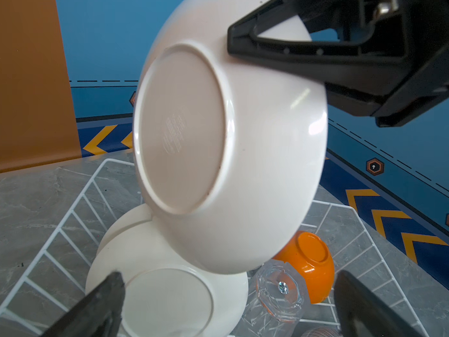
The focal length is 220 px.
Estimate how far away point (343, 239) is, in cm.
50.5
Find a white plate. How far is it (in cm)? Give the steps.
Location: (181, 301)
Edges: (96, 256), (226, 336)
Size in the image = √((226 - 96)² + (336 - 256)²) = 153 px
True size ≈ 16.6 cm
Distance from the camera = focal length × true size / size in the image = 220 × 16.6 / 153 = 23.9 cm
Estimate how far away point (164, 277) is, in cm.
22.0
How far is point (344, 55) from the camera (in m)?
0.09
